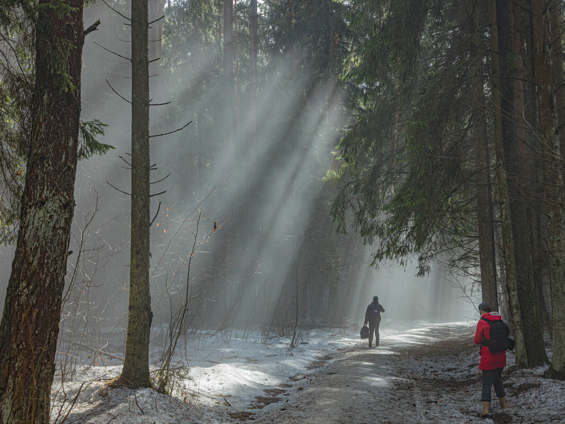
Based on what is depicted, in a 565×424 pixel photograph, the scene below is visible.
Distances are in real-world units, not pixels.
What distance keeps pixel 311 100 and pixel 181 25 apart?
1221 centimetres

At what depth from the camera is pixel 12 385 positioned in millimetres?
4871

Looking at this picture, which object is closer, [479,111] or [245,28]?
[479,111]

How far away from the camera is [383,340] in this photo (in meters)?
20.5

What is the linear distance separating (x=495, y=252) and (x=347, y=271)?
17.8 metres

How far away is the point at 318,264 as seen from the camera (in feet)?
79.8

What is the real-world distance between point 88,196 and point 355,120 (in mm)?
15450

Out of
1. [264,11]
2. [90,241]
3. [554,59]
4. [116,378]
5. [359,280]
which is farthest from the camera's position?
[359,280]

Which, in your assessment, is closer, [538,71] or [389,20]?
[538,71]

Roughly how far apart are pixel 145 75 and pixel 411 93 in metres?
8.16

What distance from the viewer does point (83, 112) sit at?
2308cm

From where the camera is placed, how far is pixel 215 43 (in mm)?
27587

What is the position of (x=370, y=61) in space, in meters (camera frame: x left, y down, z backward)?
(-2.69, -4.60, -12.93)

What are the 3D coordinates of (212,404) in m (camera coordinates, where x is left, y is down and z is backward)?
(1.26, 3.46, -7.63)

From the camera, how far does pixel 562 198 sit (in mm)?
7720

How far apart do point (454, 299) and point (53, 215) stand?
81.7m

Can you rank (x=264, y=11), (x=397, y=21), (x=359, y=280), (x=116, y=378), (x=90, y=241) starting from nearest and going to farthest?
1. (x=116, y=378)
2. (x=397, y=21)
3. (x=90, y=241)
4. (x=264, y=11)
5. (x=359, y=280)

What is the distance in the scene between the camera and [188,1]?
23.5m

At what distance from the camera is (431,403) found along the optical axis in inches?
303

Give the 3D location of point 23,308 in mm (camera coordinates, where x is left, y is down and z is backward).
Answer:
(3069, 1139, -5051)

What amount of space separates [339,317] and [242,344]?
14296mm

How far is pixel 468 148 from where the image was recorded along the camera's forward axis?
1412cm

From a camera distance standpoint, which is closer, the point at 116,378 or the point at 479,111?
the point at 116,378
